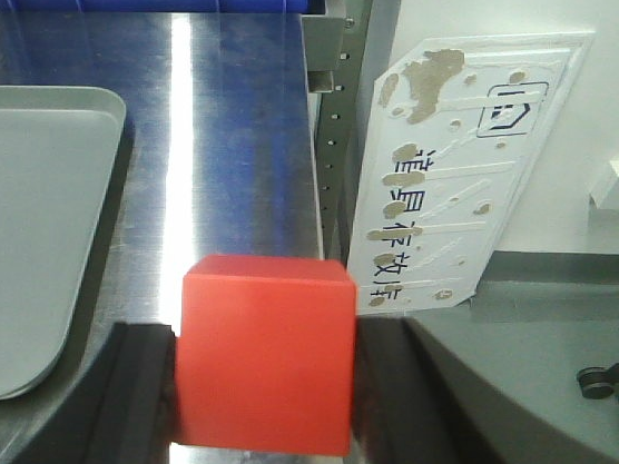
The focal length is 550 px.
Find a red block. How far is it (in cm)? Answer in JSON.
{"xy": [266, 343], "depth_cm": 10.4}
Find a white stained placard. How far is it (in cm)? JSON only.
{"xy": [467, 107], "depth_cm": 85.2}
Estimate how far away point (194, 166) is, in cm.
38.8
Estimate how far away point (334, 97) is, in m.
0.759
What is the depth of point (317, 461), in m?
0.260
